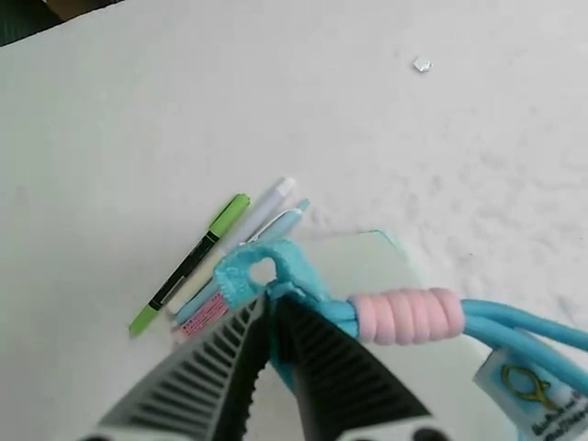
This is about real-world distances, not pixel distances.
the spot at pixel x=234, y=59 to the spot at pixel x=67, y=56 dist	6.1 inches.
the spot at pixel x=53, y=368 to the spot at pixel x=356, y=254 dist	9.7 inches.
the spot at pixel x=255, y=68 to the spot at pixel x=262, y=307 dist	10.6 inches.
